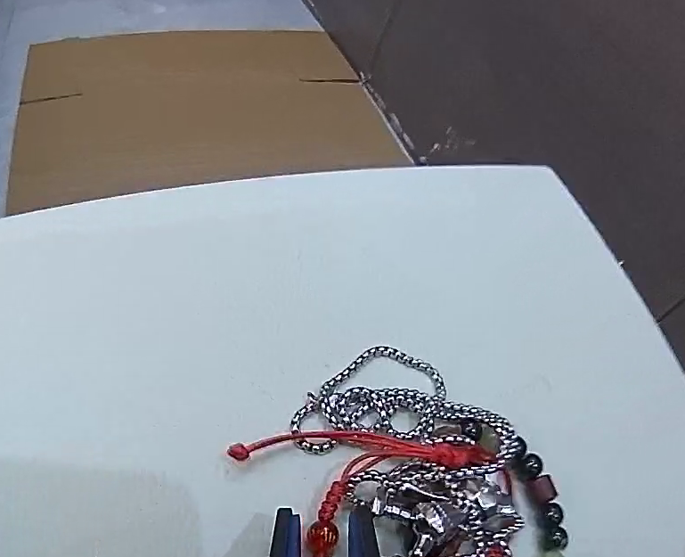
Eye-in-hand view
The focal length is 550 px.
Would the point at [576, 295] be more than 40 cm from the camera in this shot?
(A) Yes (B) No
B

